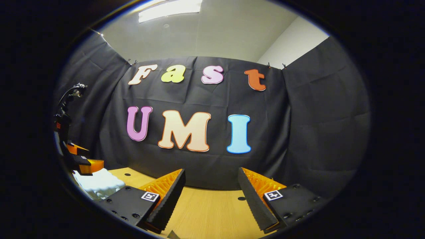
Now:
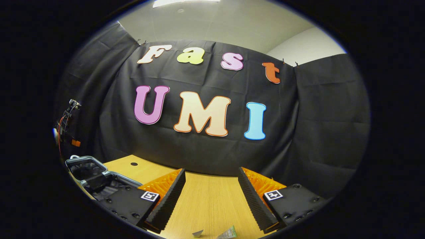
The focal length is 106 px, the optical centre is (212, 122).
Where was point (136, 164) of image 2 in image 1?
[130, 174]
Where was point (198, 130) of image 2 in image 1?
[179, 146]
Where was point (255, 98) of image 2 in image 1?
[238, 110]
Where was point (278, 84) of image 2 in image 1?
[263, 91]
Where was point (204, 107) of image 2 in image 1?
[185, 124]
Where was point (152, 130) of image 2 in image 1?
[141, 146]
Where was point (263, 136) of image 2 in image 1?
[248, 148]
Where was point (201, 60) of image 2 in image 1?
[182, 78]
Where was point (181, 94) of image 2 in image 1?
[164, 113]
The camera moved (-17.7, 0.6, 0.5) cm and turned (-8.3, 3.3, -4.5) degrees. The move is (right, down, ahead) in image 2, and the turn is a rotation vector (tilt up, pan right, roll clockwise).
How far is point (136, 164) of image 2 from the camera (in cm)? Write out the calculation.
In image 1: (130, 174)
Lens distortion: too large to triangulate
Estimated depth: about 53.8 cm
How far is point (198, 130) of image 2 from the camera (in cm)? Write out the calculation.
In image 1: (179, 146)
Lens distortion: too large to triangulate
Estimated depth: about 67.6 cm
